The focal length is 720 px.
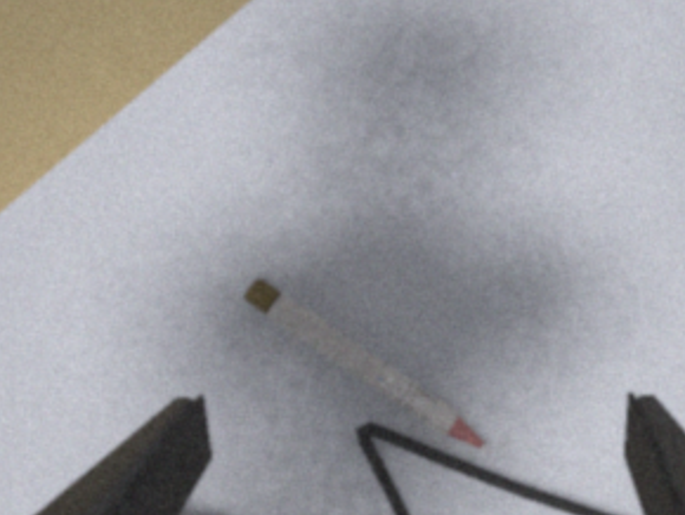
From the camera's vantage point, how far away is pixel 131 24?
245 mm

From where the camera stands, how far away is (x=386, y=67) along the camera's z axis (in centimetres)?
24.1

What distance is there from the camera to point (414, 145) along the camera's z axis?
239mm

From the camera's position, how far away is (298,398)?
9.12 inches

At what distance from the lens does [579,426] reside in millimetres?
228

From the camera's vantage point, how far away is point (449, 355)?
0.231 metres
